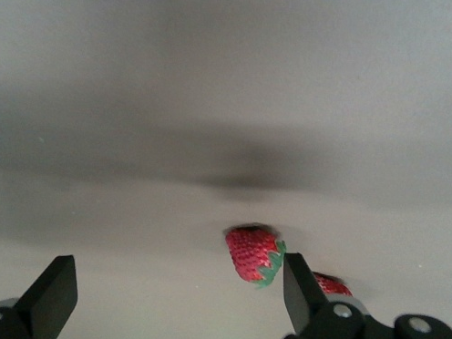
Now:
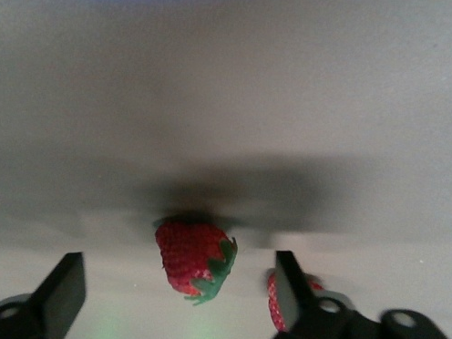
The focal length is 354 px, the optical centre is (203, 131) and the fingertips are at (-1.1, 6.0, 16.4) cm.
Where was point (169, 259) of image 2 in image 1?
[239, 254]
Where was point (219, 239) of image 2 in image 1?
[273, 241]
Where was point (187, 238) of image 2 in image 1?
[252, 238]
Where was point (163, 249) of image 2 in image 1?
[233, 247]
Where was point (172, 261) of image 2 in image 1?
[242, 255]
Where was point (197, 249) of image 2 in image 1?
[260, 245]
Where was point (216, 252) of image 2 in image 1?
[274, 248]
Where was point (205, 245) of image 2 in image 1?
[266, 243]
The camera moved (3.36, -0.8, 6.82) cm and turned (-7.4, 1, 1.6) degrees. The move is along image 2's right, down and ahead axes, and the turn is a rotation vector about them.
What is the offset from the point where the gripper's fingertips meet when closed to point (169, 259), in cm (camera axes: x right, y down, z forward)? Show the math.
In image 1: (239, 254)
Lens distortion: small
Corrected for the turn = (239, 254) rotated by (7.4, -1, -1.6) degrees = (234, 204)
Shift in x = 234 - 169 = 65 px
Pixels from centre = 234 - 203 = 31 px
Depth = (focal length * move right - pixels from centre * move ahead) / shift = (354 * 3.36 - 31 * 6.82) / 65 = (1189.44 - 211.42) / 65 = 978.02 / 65 = 15.0 cm
Right of the camera = (x - centre x) * depth / focal length = (169 - 203) * 15.0 / 354 = -1.4 cm
Down from the camera = (y - centre y) * depth / focal length = (259 - 131) * 15.0 / 354 = 5.4 cm
Offset = (right, down, depth) - fingertips = (-1.4, 5.4, 15.0) - (-1.1, 6.0, 16.4) = (-0.3, -0.6, -1.4) cm
Between the fingers? yes
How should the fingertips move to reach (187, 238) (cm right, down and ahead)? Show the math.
In image 1: (252, 238)
Lens distortion: small
Corrected for the turn = (252, 238) rotated by (7.4, -1, -1.6) degrees = (247, 188)
Shift in x = 247 - 187 = 60 px
Pixels from centre = 247 - 203 = 44 px
Depth = (focal length * move right - pixels from centre * move ahead) / shift = (354 * 3.36 - 44 * 6.82) / 60 = (1189.44 - 300.08) / 60 = 889.36 / 60 = 14.8 cm
Right of the camera = (x - centre x) * depth / focal length = (187 - 203) * 14.8 / 354 = -0.7 cm
Down from the camera = (y - centre y) * depth / focal length = (238 - 131) * 14.8 / 354 = 4.5 cm
Offset = (right, down, depth) - fingertips = (-0.7, 4.5, 14.8) - (-1.1, 6.0, 16.4) = (0.4, -1.5, -1.6) cm
Between the fingers? maybe
